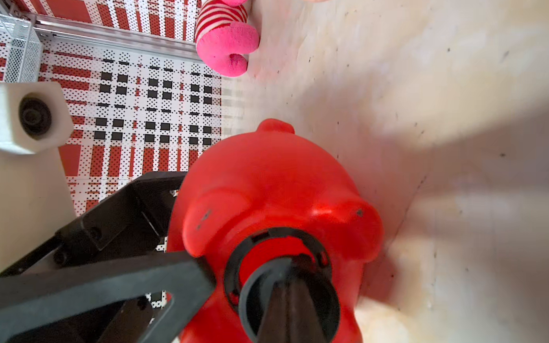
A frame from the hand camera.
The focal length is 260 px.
[INFO] the spot at (171, 184) camera distance: 7.9 inches
[INFO] front-most of the spot at (377, 86), the spot at (215, 329): the spot at (215, 329)
[INFO] sensor-to-spot at (365, 22) distance: 5.6 inches
[INFO] depth of the spot at (236, 320): 4.4 inches
[INFO] the spot at (471, 231) depth: 3.7 inches
[INFO] camera-to-spot at (315, 203) distance: 4.1 inches
[INFO] line length the spot at (365, 22) to the spot at (236, 320): 6.0 inches
